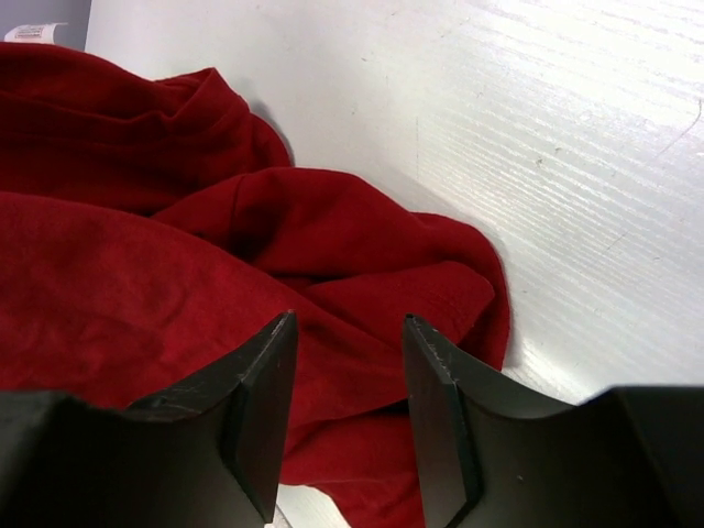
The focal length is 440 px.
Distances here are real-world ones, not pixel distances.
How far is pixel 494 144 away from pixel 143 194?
17.7cm

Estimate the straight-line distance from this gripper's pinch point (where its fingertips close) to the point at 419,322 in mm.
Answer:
29

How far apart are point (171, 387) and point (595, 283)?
142mm

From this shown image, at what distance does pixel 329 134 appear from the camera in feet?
0.774

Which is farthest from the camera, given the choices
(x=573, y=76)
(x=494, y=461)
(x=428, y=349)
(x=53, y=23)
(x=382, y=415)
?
(x=53, y=23)

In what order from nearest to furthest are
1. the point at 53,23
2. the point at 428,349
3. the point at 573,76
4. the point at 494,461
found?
the point at 494,461 → the point at 428,349 → the point at 573,76 → the point at 53,23

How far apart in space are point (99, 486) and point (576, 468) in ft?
0.158

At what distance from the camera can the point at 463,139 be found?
18.5 cm

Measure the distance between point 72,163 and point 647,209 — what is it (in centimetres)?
24.8

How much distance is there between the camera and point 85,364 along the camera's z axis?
182mm

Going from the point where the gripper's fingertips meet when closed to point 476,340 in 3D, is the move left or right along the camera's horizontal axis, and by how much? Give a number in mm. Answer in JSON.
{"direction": "right", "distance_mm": 53}

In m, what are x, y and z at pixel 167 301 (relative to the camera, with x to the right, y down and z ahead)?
(-0.075, 0.016, 0.179)

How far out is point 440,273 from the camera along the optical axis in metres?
0.178

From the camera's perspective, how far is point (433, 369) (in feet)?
0.313

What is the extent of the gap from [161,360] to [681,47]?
8.85 inches

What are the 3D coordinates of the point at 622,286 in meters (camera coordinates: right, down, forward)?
(0.095, 0.008, 0.148)

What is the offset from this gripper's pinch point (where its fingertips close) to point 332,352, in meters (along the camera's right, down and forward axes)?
(-0.006, 0.015, 0.025)

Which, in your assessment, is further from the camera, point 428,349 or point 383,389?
point 383,389

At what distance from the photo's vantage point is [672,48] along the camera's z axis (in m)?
0.136

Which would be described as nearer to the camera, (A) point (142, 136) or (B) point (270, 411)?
(B) point (270, 411)

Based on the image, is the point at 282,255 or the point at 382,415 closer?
the point at 382,415

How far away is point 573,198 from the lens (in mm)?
158

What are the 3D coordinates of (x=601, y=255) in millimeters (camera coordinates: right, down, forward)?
(90, -2, 152)

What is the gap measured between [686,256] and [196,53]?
329 millimetres

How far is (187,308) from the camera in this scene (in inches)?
7.07

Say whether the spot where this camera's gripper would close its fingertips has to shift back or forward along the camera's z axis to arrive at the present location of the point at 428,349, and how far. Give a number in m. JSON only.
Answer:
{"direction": "back", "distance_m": 0.043}

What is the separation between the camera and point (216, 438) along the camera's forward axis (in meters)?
0.069
